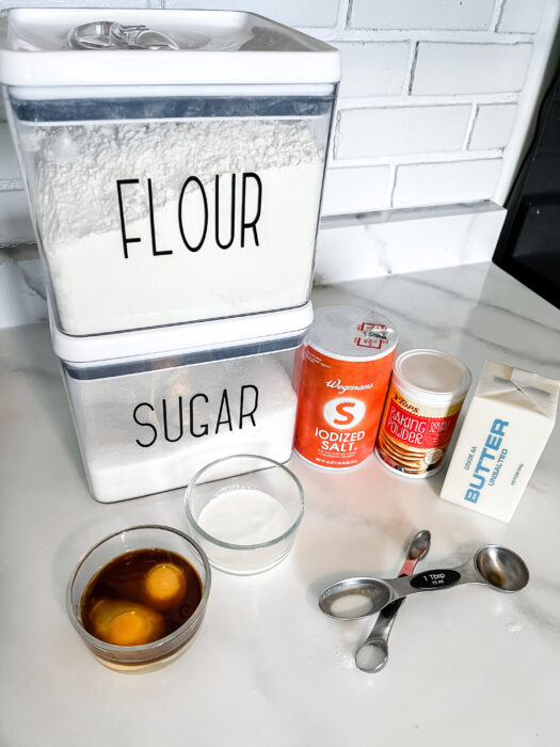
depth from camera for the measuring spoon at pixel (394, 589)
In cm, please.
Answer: 66.9
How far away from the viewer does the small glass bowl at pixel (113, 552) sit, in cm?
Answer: 65.9
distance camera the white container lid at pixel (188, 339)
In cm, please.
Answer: 65.3
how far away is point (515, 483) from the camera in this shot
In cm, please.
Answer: 72.0
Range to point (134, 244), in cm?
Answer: 60.6
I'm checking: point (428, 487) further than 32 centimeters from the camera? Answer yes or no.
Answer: yes
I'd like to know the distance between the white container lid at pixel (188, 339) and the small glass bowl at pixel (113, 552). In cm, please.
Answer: 16.1
